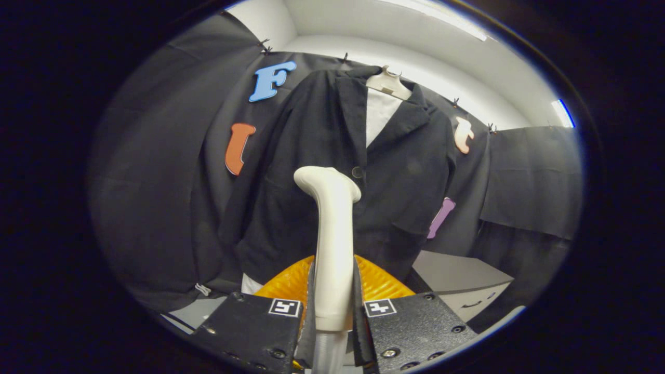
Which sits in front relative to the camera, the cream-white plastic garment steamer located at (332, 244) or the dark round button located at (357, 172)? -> The cream-white plastic garment steamer
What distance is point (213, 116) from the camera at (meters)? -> 0.628m
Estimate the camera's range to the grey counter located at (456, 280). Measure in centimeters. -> 30.6cm
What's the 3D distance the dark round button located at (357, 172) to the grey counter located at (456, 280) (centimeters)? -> 41.8cm
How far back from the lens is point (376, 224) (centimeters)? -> 30.2cm
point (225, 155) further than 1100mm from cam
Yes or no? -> No
